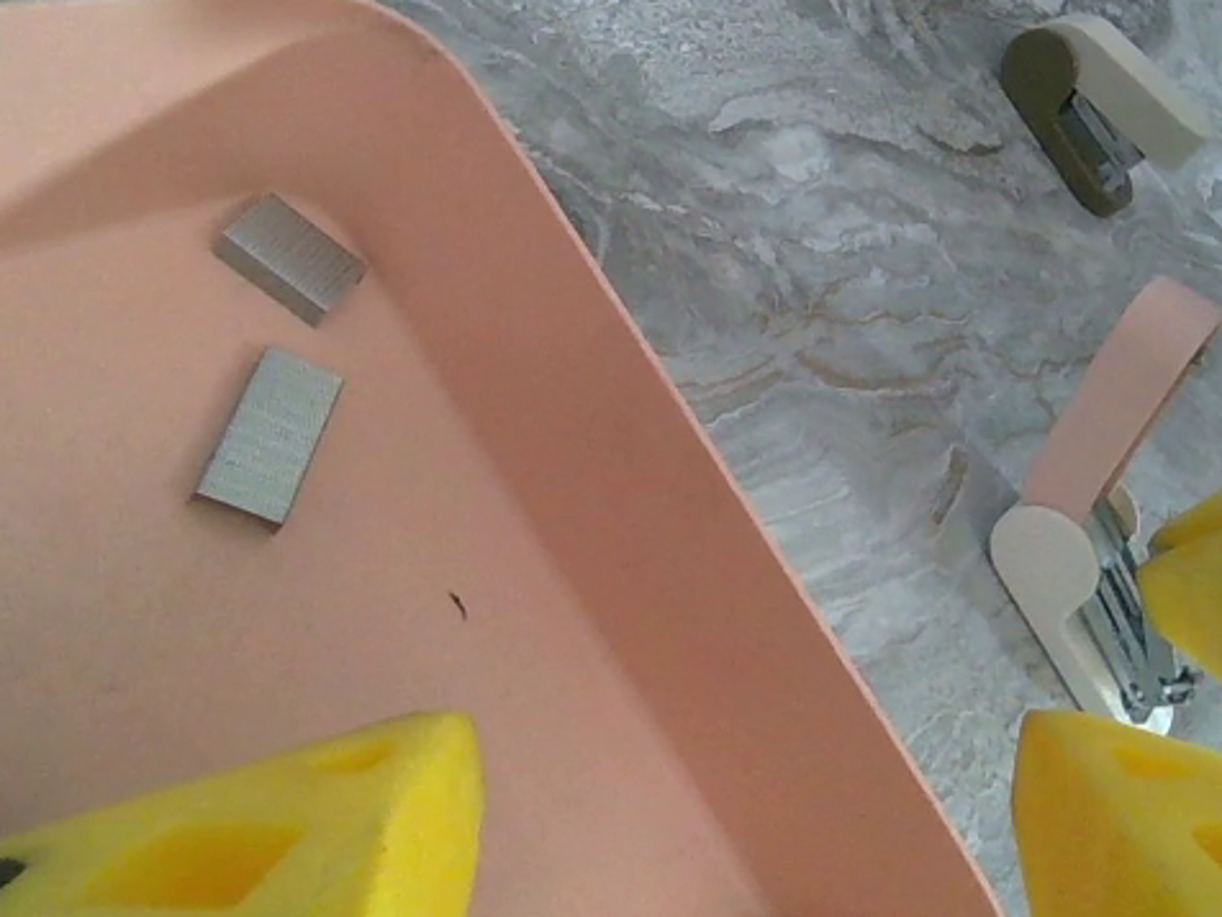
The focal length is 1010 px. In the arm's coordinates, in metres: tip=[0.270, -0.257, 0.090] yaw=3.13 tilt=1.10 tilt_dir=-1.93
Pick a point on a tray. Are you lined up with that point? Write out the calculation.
Tray: at (673, 468)
Going straight down, the gripper lands at: (466, 849)
Gap right in the picture ≈ 0.011 m
Gap up in the picture ≈ 0.049 m
Picture right, in the arm's axes = (cos(yaw), sin(yaw)) = (cos(3.13), sin(3.13)) = (-1.000, 0.012)
Picture up, in the arm's axes = (-sin(yaw), cos(yaw)) = (-0.012, -1.000)
Move = gap right * picture right + gap up * picture up = 0.011 * (-1.000, 0.012) + 0.049 * (-0.012, -1.000) = (-0.012, -0.049) m
Goal = tip + move = (0.270, -0.257) + (-0.012, -0.049) = (0.258, -0.306) m
Length of the move = sqrt((-0.012)^2 + (-0.049)^2) = 0.050 m
Lined up (within 0.02 m)? 0.050 >= 0.02, so no
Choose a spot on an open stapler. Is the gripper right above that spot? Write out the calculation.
Open stapler: at (1069, 594)
Going straight down, the gripper lands at: (466, 849)
Gap right in the picture ≈ 0.129 m
Gap up in the picture ≈ 0.062 m
Picture right, in the arm's axes = (cos(yaw), sin(yaw)) = (cos(3.13), sin(3.13)) = (-1.000, 0.012)
Picture up, in the arm's axes = (-sin(yaw), cos(yaw)) = (-0.012, -1.000)
Move = gap right * picture right + gap up * picture up = 0.129 * (-1.000, 0.012) + 0.062 * (-0.012, -1.000) = (-0.130, -0.060) m
Goal = tip + move = (0.270, -0.257) + (-0.130, -0.060) = (0.140, -0.317) m
Length of the move = sqrt((-0.130)^2 + (-0.060)^2) = 0.143 m
Lined up (within 0.02 m)? 0.143 >= 0.02, so no
